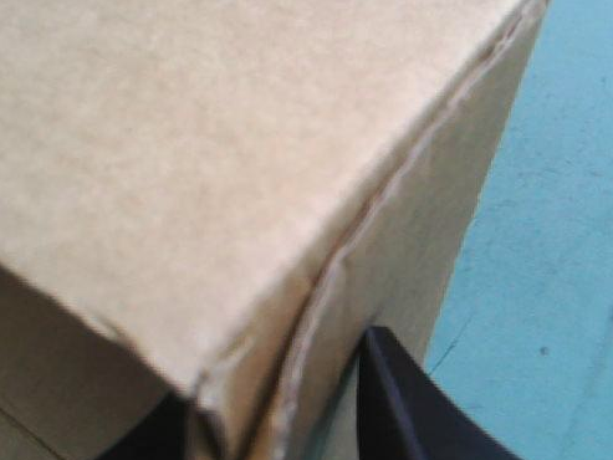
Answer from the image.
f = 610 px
Looking at this photo, is the spot at pixel [379, 336] farther from the camera than the spot at pixel [573, 134]?
No

Quick one: the spot at pixel [497, 173] or the spot at pixel [26, 398], which is farther out from the camera?
The spot at pixel [497, 173]

How far back is the spot at pixel [496, 189] relative to the spot at pixel [573, 376], as seen by the camera?
0.051 m

Depth reading at the spot at pixel [553, 197]?
0.309 m

Measure how far the spot at pixel [553, 197] and the spot at pixel [573, 134] are from each other.
0.045 m

